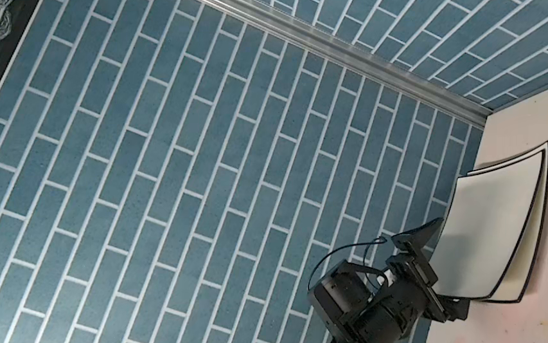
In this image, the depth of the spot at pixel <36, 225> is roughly 78.8 centimetres.
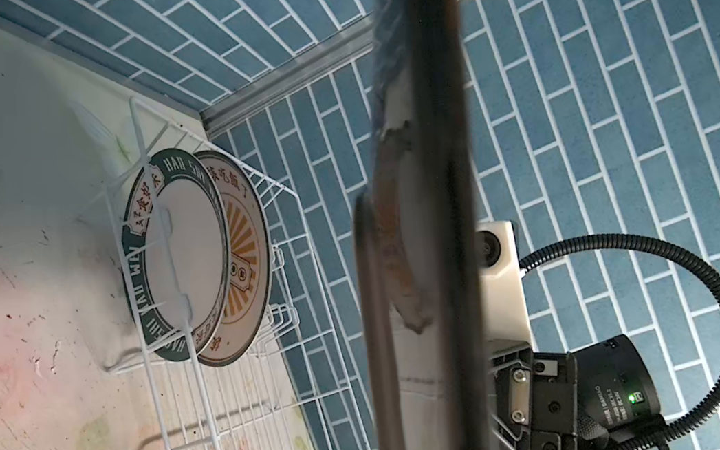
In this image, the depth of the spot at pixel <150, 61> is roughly 65.6 centimetres.
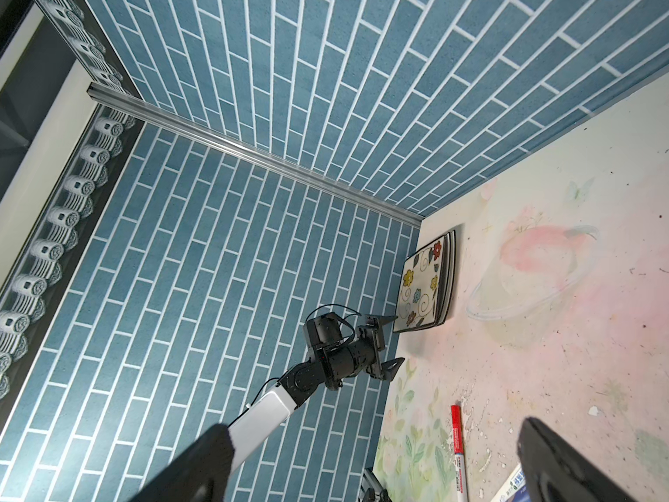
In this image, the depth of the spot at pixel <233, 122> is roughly 82.4 centimetres.
